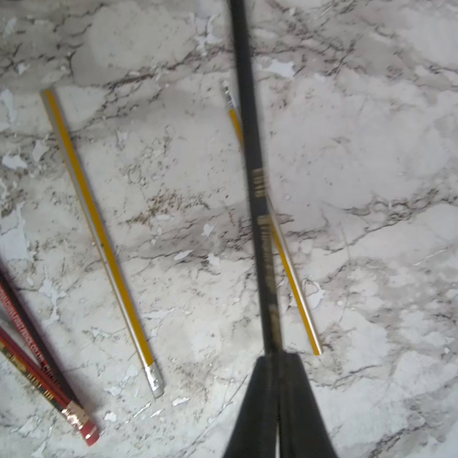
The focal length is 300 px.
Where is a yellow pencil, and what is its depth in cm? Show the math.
Pixel: (48, 95)
Endpoints: (46, 89), (160, 396)
Apparent span = sqrt((160 - 46)**2 + (396 - 89)**2) = 327 px
Actual span ~ 19.0 cm
Depth = focal length * actual span / apparent span = 300 * 19.0 / 327 = 17.4 cm
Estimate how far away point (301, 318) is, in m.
0.207
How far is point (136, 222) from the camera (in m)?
0.191
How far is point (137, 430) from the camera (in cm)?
18.4
